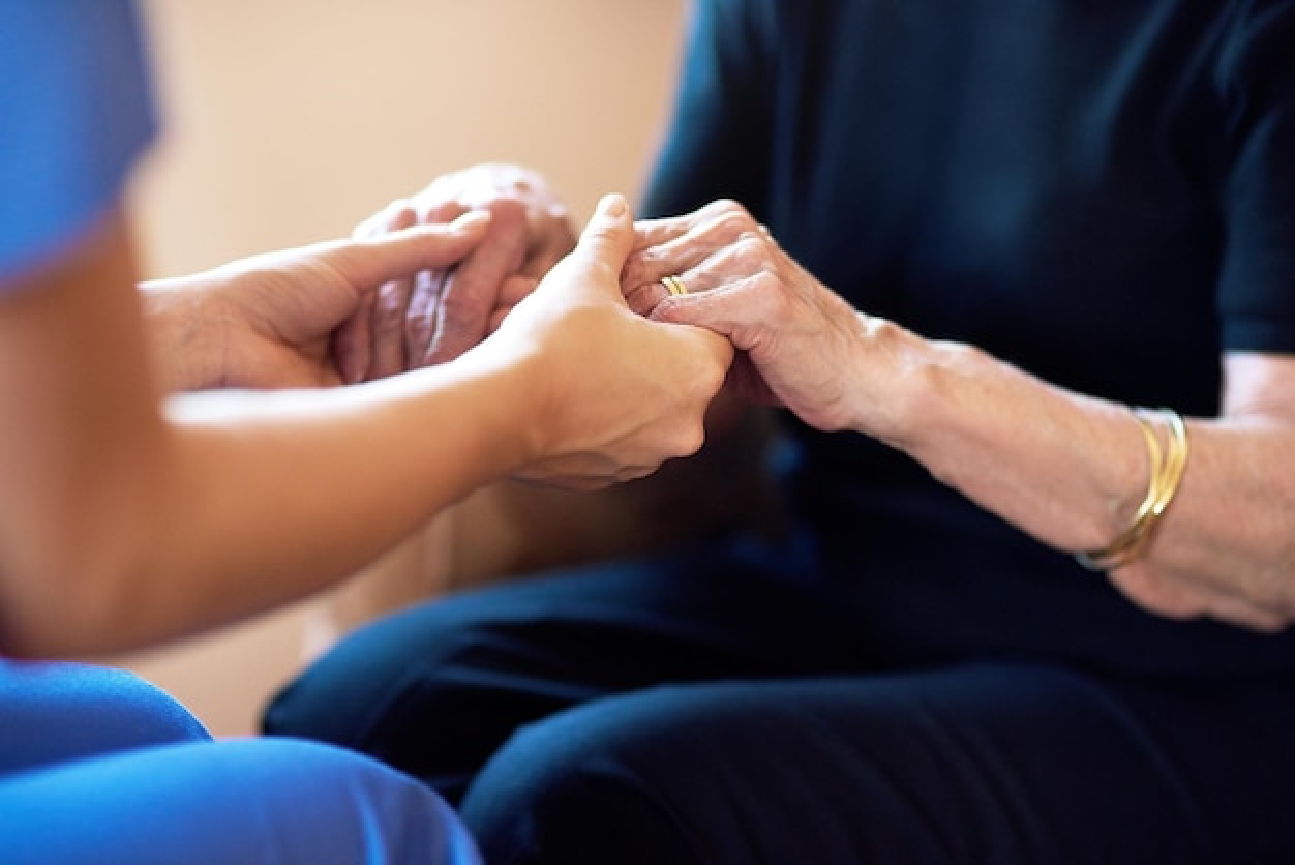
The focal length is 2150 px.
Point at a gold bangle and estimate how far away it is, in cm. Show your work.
Pixel: (1155, 491)
Endpoints: (1111, 570), (1180, 414)
Size in the image = sqrt((1180 - 1111)^2 + (570 - 414)^2) = 171 px
Physical size ≈ 6.3 cm
Distance from the camera = focal length * physical size / size in the image = 2150 * 6.3 / 171 = 79.2 cm
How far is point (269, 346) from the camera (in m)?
0.781
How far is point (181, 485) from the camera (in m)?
0.572
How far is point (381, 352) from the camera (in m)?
0.794
